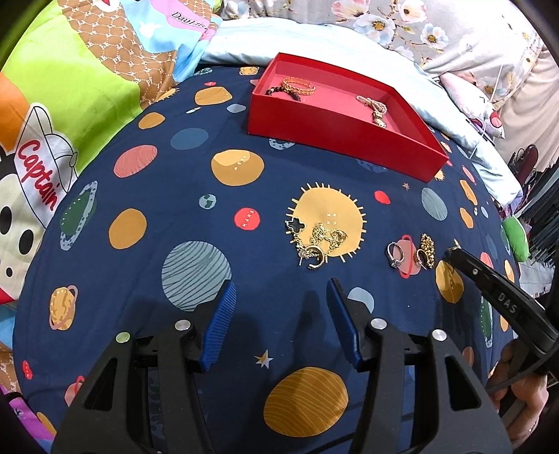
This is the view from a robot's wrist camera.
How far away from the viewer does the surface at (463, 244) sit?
0.196 metres

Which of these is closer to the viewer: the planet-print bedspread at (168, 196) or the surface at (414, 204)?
the planet-print bedspread at (168, 196)

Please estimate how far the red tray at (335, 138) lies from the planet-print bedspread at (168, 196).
0.172 metres

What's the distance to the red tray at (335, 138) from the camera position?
0.207 metres

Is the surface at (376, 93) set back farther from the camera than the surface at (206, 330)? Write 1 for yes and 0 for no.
1

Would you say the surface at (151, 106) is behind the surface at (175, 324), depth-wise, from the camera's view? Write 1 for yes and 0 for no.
1

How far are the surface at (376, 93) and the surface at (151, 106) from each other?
0.406 metres

